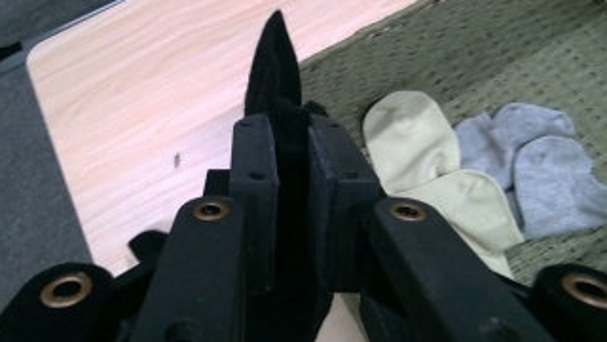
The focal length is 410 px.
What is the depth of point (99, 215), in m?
0.40
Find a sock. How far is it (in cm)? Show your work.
Pixel: (570, 204)
Endpoints: (560, 138), (577, 230)
Size in the image = sqrt((577 - 560)**2 + (230 - 138)**2) = 94 px
Actual size ~ 7.5 cm
Depth = focal length * actual size / size in the image = 410 * 7.5 / 94 = 32.7 cm
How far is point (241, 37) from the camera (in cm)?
46.0
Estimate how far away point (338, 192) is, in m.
0.08
